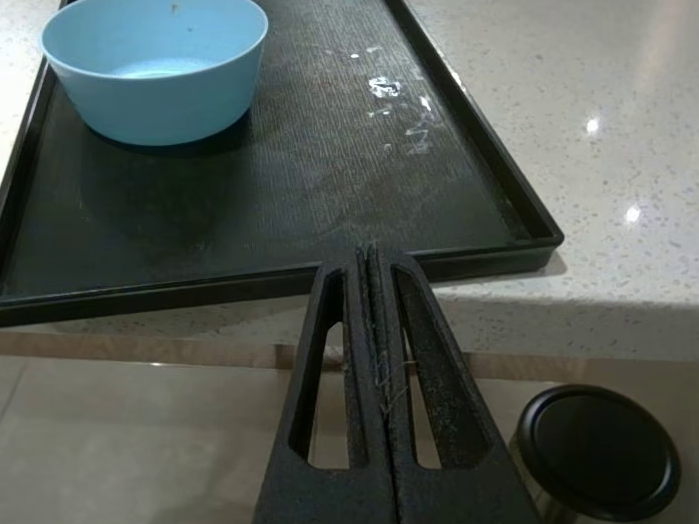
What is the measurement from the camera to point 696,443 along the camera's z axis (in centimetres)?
84.1

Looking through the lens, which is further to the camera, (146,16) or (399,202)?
(146,16)

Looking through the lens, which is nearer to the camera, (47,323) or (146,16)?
(47,323)

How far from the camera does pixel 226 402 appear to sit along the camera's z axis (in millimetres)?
1239

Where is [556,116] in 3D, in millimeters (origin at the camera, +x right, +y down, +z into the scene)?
(119, -84, 384)

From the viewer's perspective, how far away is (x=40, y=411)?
3.917 ft

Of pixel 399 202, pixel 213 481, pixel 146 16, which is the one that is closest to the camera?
pixel 399 202

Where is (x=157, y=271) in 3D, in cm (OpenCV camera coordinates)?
(-8.4, 0.4, 27.2)

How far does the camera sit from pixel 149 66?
0.398 m

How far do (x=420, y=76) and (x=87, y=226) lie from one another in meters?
0.223

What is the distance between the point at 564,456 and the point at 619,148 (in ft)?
1.916

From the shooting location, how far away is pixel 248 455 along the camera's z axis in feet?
3.789

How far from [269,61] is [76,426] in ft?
3.256

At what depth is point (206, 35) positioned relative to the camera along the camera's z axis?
396 millimetres

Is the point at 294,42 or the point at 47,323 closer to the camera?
the point at 47,323

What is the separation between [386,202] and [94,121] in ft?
0.517

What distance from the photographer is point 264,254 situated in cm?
28.3

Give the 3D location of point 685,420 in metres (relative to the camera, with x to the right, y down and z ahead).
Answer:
(0.449, 0.214, 0.870)

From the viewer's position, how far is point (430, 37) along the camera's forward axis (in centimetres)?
46.1

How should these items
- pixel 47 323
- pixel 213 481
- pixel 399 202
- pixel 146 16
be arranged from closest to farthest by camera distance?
pixel 47 323 → pixel 399 202 → pixel 146 16 → pixel 213 481

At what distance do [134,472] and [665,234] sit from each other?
3.410 ft

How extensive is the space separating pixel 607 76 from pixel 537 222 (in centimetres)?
18.5

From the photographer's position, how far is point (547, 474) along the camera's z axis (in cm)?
81.3
